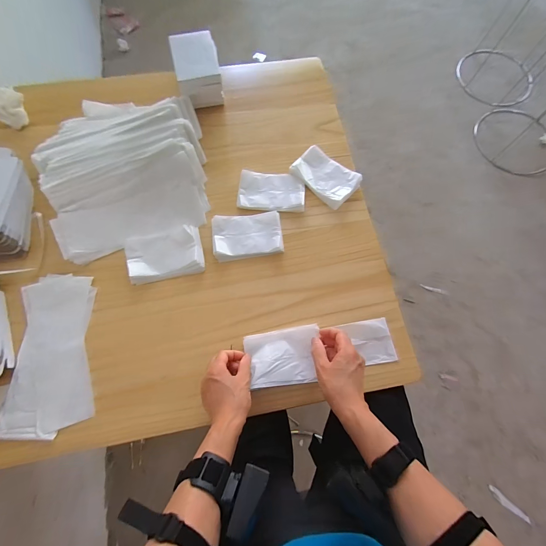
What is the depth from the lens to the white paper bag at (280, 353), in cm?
48.2
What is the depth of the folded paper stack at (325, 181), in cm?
60.3
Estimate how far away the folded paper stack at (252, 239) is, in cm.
56.1
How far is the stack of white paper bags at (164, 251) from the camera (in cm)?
54.3
